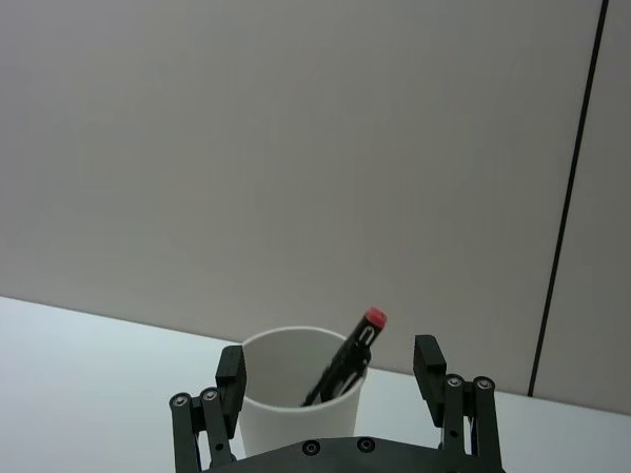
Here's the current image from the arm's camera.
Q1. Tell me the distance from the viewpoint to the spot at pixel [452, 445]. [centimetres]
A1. 12.0 cm.

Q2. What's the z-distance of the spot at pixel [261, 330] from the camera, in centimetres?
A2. 46.1 cm.

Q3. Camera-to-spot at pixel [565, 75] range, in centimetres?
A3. 29.1 cm.

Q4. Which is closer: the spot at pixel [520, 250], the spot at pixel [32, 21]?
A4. The spot at pixel [520, 250].

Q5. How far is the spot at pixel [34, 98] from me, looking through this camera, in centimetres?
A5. 45.3 cm.

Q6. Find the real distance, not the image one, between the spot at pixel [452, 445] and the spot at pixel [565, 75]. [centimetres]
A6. 28.2 cm.

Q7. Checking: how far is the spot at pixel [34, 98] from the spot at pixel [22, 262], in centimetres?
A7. 22.7 cm.

